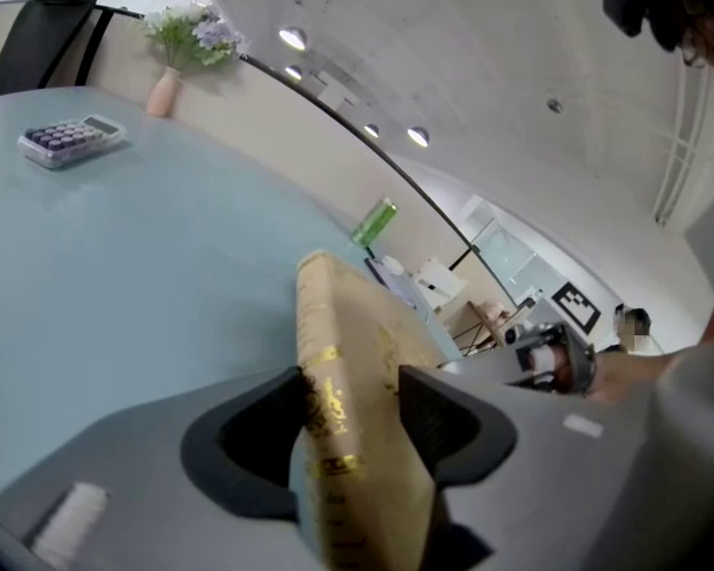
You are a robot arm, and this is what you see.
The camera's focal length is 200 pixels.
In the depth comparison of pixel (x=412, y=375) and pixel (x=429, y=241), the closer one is pixel (x=412, y=375).
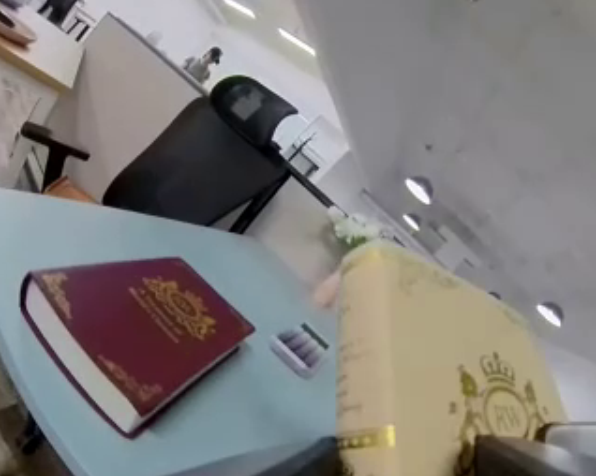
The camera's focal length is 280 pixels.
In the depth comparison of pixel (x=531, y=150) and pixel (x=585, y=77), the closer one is pixel (x=585, y=77).
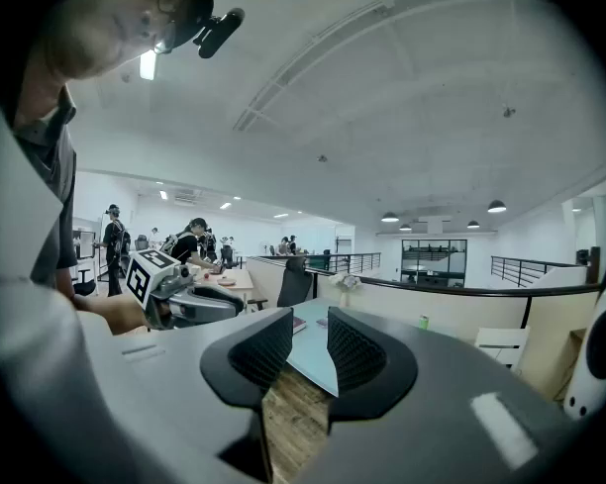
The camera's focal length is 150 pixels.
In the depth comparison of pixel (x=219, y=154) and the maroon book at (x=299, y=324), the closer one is the maroon book at (x=299, y=324).
